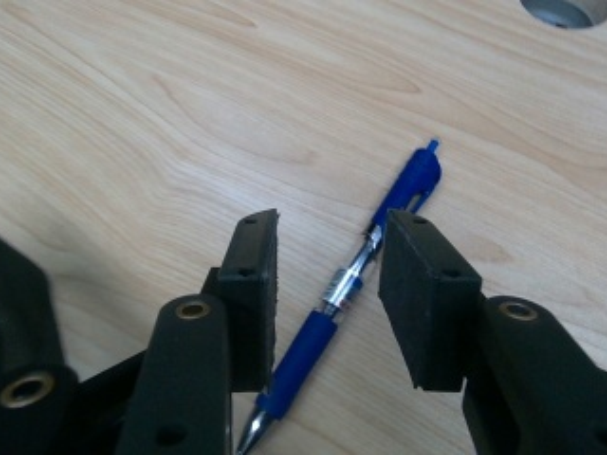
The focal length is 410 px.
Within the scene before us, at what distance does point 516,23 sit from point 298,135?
139 mm

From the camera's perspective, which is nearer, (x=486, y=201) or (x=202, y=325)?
(x=202, y=325)

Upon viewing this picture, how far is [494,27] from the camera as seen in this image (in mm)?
225

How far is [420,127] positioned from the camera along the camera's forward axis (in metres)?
0.20

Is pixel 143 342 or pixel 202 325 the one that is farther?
pixel 143 342

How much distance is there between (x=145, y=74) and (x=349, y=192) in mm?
126

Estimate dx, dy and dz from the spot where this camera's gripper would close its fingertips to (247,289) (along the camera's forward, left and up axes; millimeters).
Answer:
(-37, 15, -5)

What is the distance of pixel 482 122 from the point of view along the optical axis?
0.20 metres

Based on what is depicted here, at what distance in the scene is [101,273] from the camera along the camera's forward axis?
16.8cm

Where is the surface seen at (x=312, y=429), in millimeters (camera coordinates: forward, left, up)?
(144, -3, -71)

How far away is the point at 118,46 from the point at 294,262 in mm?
160

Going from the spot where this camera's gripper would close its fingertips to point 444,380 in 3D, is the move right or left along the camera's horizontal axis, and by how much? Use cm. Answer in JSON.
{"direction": "right", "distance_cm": 2.2}

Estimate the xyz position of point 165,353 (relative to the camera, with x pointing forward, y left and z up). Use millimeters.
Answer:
(60, 20, -19)

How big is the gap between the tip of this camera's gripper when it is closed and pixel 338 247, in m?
0.06

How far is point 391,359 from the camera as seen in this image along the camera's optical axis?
0.506 feet

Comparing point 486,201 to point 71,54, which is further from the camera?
point 71,54

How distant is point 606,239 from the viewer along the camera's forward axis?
6.82 inches

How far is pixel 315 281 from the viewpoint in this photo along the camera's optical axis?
16.7 centimetres

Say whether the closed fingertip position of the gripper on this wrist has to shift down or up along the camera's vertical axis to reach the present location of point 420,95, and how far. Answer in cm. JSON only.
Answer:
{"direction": "up", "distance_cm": 7.2}

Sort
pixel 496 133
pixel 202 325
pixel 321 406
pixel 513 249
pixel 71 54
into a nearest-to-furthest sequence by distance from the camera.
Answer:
pixel 202 325 → pixel 321 406 → pixel 513 249 → pixel 496 133 → pixel 71 54

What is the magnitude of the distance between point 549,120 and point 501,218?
61 millimetres

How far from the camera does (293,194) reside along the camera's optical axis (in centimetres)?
18.3

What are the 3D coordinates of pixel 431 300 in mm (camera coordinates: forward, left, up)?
(75, -23, -13)

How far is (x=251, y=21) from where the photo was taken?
22.9 centimetres

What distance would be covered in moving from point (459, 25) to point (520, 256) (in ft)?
0.44

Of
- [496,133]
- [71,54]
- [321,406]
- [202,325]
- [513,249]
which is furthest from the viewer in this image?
[71,54]

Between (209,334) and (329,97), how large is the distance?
0.542 feet
